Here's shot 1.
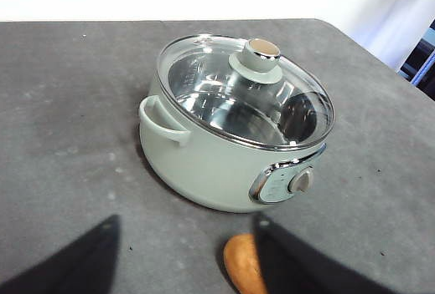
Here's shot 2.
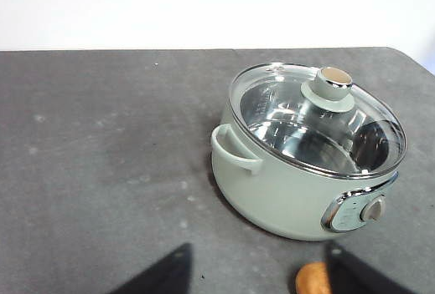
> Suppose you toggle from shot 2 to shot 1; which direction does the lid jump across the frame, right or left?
left
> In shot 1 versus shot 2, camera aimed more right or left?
right
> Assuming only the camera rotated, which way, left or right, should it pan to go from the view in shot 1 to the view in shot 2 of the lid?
left
